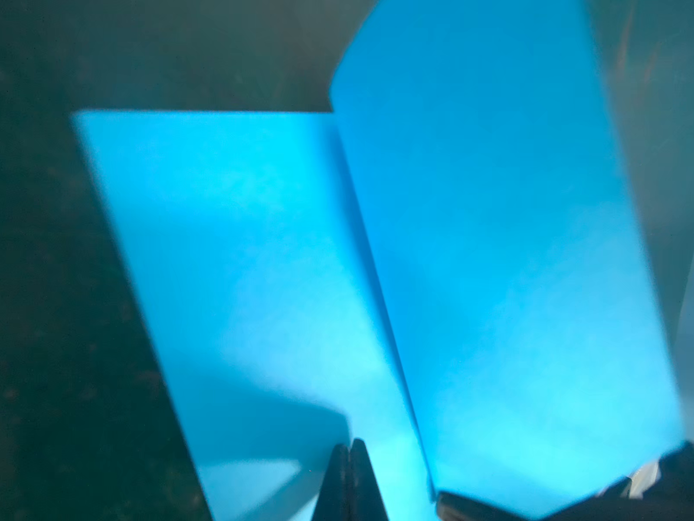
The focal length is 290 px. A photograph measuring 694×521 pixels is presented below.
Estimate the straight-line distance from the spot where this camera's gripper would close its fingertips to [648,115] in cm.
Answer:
28.1

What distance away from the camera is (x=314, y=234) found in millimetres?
77

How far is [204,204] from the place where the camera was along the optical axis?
0.210ft

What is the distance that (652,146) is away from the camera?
0.715ft

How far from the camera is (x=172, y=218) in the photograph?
2.43 inches

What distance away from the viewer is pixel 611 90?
168 mm

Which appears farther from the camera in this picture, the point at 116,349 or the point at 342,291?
the point at 342,291

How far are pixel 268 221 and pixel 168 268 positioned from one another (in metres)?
0.023

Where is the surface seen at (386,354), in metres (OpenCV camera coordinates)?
(0.013, 0.030, 0.097)

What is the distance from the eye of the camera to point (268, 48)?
6.9 centimetres

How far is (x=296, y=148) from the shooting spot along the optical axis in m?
0.073

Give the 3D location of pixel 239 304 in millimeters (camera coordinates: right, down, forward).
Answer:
(-26, 10, 70)

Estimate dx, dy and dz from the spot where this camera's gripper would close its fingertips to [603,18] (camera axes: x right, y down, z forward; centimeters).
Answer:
(13.0, -16.9, 5.9)

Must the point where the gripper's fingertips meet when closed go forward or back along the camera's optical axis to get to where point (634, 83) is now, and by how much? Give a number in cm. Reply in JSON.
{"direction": "forward", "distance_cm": 9.2}

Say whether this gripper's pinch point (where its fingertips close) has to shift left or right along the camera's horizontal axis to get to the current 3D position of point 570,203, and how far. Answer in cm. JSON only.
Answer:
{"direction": "right", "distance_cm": 3.7}

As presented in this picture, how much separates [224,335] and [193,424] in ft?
0.070

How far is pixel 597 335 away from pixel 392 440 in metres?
0.076

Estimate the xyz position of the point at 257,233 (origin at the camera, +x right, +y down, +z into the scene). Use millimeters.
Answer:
(-21, -6, 70)

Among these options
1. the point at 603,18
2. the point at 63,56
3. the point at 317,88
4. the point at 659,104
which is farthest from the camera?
the point at 659,104

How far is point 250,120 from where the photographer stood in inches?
2.67

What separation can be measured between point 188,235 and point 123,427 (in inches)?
1.65

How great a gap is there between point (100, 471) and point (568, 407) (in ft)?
0.341

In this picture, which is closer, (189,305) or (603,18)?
(189,305)

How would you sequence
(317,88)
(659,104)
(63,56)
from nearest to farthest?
(63,56) < (317,88) < (659,104)

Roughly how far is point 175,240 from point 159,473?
0.052 m

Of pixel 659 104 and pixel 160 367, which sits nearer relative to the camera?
pixel 160 367

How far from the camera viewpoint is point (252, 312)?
7.2cm
